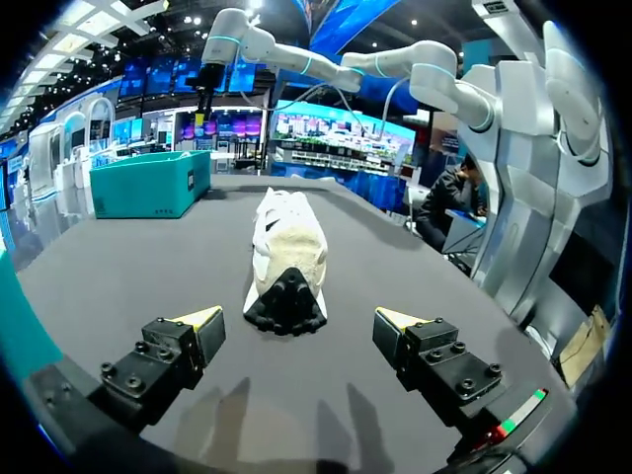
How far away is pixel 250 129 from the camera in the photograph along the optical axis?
4974mm

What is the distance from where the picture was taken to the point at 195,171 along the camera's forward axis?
1.688ft

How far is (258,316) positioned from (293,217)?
0.11 m

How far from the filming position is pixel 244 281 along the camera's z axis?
270 mm

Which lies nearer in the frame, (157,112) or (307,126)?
(307,126)

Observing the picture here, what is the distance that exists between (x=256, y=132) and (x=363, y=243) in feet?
18.43

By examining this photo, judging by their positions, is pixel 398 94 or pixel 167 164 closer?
pixel 167 164

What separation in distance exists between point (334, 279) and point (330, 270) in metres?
0.03

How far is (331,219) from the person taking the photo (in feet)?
1.76

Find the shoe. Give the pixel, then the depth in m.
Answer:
[286,253], 0.176 m

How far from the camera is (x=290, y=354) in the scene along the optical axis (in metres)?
0.18

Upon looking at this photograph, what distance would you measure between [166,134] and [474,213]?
6.67 meters

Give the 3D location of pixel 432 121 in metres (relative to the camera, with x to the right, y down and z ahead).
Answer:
(3.181, -2.978, 4.153)

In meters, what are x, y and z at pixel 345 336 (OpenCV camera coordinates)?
(0.038, 0.108, 0.206)

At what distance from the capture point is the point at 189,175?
46.4 centimetres

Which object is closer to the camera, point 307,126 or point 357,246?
point 357,246

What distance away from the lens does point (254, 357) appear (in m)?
0.17

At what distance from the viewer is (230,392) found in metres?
0.13
